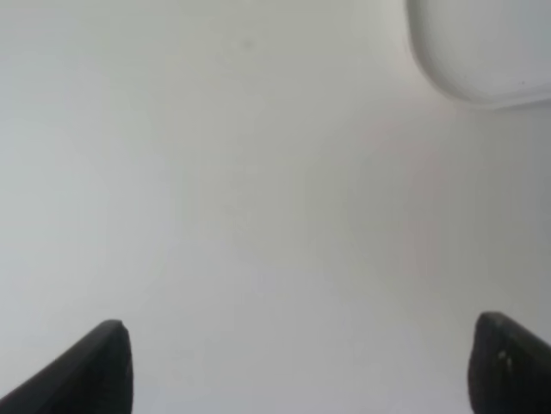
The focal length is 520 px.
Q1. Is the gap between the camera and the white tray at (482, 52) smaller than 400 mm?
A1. Yes

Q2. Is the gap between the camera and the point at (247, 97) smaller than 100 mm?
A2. No

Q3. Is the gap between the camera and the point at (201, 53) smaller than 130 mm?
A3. No

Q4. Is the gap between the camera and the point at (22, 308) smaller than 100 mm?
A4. No

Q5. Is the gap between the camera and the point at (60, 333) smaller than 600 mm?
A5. Yes

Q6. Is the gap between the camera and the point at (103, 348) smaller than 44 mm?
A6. No

